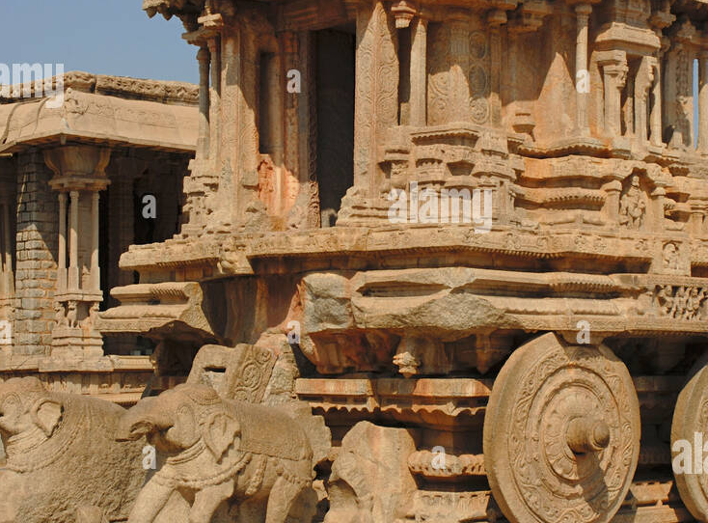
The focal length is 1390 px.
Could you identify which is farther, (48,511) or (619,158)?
(619,158)

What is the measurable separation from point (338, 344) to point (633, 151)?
3169 mm

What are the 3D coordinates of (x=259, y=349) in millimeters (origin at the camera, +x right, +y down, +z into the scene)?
(-675, 635, 10042)

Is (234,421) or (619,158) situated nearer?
(234,421)

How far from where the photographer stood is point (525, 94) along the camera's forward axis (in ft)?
36.2

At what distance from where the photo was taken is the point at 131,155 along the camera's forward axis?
24179mm

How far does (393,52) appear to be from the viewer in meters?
10.4

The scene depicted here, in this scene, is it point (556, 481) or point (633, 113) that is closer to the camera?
point (556, 481)

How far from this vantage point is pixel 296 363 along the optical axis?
10120mm

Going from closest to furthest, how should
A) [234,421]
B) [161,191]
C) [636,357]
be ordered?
[234,421], [636,357], [161,191]

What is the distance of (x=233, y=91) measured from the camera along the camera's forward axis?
1147 cm

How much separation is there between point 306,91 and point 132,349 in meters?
13.0

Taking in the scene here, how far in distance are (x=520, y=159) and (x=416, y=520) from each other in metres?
3.11

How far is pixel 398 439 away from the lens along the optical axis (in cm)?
928

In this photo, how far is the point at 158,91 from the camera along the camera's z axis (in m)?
23.4

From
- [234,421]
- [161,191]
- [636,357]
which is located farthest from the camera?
[161,191]

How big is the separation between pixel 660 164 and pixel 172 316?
4268mm

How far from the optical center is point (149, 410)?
8292mm

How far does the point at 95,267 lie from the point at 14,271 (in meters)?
1.94

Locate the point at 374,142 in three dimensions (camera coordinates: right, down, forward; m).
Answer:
(0.15, -0.88, 10.22)

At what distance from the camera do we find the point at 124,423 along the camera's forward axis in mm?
8349

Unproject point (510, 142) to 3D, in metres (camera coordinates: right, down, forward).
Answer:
(1.21, -0.92, 10.66)

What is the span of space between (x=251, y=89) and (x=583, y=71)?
9.00 feet
